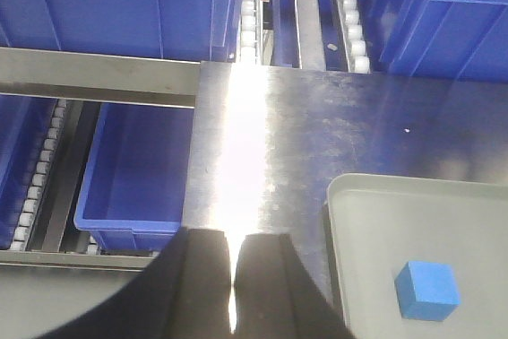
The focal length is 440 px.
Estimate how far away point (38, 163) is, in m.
1.07
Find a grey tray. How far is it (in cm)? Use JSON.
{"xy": [389, 221], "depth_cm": 42.0}
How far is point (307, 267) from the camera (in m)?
0.39
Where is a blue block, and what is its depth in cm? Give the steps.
Pixel: (428, 295)
Edge pixels: (427, 262), (427, 319)
Size in the image = 319 − 262 = 57 px
Real size ≈ 4.5 cm
Depth = focal length × real size ÷ size in the image = 440 × 4.5 ÷ 57 = 34.7 cm
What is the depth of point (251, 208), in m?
0.42
